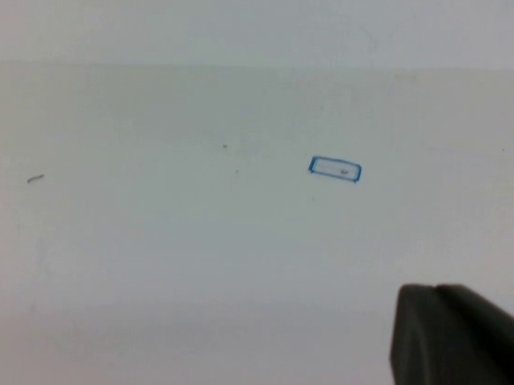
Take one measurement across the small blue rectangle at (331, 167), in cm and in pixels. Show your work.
Actual size: about 3.5 cm
Edges: (310, 162), (361, 174)
Size in pixels = sqrt((361 - 310)^2 + (174 - 162)^2) = 52 px
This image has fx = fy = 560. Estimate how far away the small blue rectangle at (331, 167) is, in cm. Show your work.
Depth = focal length * actual size / size in pixels = 560 * 3.5 / 52 = 37.7 cm
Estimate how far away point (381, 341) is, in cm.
28.1
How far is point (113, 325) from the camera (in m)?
0.28
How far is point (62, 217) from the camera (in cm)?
34.7
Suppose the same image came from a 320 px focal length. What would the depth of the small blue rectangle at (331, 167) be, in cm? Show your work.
Depth = focal length * actual size / size in pixels = 320 * 3.5 / 52 = 21.5 cm
